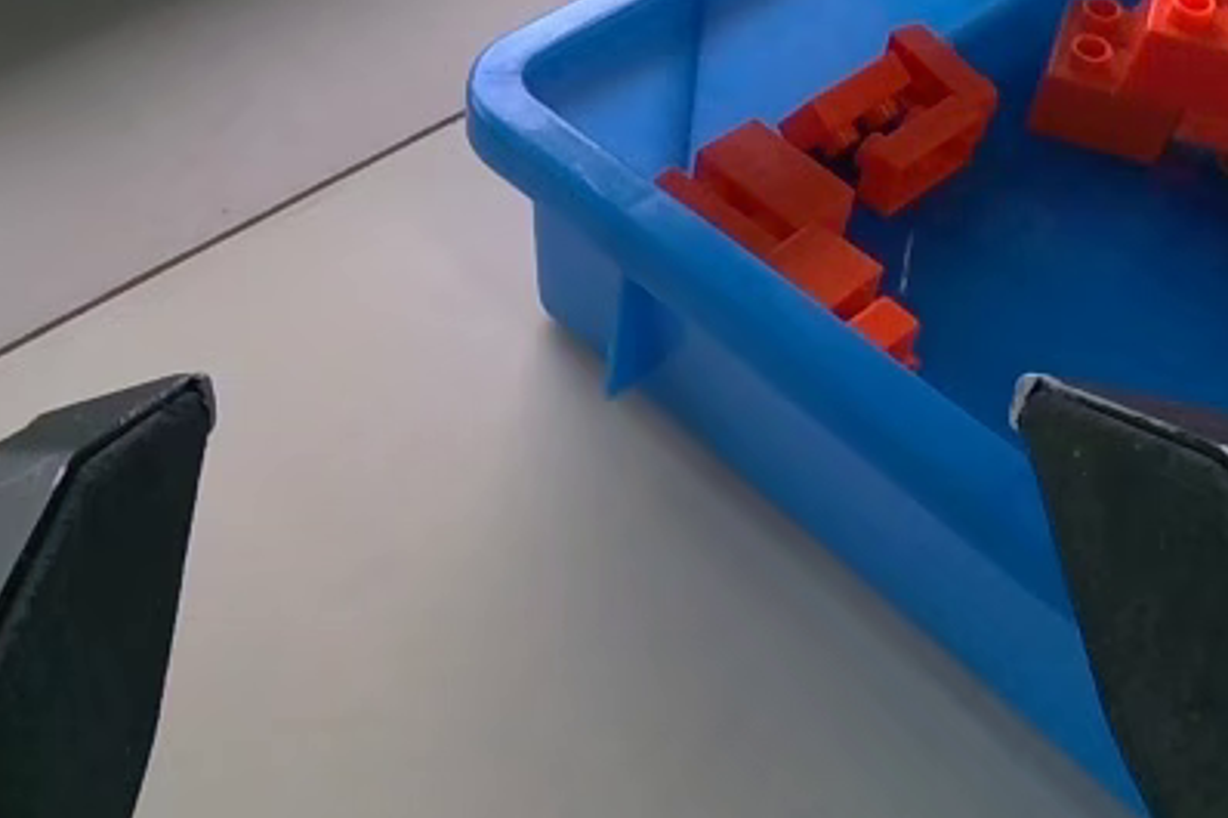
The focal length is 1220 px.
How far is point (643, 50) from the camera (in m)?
0.222
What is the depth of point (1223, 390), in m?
0.228
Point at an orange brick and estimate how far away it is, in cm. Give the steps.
Pixel: (754, 168)
Edge pixels: (718, 143), (840, 231)
Span in the image = √((840 - 718)² + (231 - 143)²) = 150 px
Real span ≈ 3.1 cm
Distance = focal length × real span / span in the image = 1220 × 3.1 / 150 = 25.2 cm
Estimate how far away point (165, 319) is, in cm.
24.6
